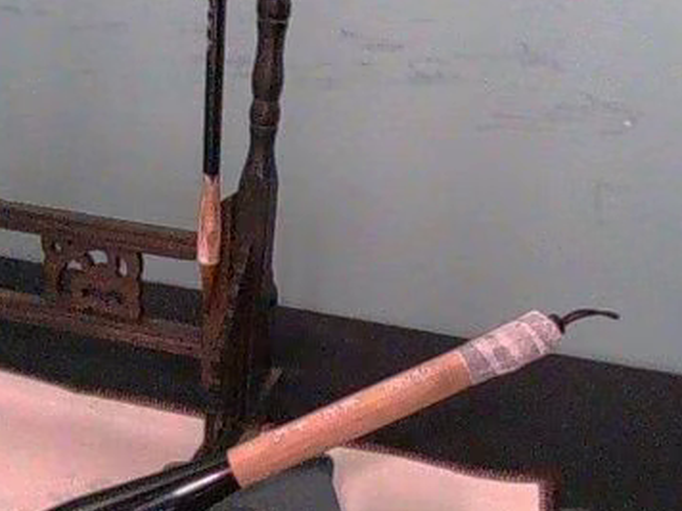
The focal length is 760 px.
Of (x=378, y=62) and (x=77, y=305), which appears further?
(x=378, y=62)

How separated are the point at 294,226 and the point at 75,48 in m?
0.18

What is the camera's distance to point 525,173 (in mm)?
464

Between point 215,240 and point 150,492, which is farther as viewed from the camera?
point 215,240

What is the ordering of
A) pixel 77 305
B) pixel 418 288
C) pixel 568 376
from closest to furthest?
pixel 77 305 < pixel 568 376 < pixel 418 288

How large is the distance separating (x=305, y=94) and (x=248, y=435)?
0.23 meters

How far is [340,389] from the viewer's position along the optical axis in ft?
1.39

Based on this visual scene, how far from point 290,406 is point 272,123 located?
0.17 metres

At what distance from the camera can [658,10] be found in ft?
1.37

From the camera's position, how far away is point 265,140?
0.31 meters

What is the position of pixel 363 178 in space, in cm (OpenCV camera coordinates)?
(1.5, -4.9, 49.1)

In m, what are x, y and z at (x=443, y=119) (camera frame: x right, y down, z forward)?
(0.063, -0.083, 0.466)

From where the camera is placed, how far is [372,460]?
0.36 meters

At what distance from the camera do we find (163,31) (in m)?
0.49

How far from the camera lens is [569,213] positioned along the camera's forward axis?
466 mm

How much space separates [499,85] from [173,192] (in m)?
0.23

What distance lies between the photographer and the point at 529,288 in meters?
0.49

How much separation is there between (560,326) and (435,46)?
25.4 centimetres

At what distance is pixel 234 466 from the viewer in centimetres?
23.4

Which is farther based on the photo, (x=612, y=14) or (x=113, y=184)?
(x=113, y=184)

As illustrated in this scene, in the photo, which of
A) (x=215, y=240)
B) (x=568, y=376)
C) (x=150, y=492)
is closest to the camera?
(x=150, y=492)

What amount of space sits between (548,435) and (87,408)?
24.1cm

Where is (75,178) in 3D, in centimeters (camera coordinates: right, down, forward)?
(-18.6, -5.3, 54.1)
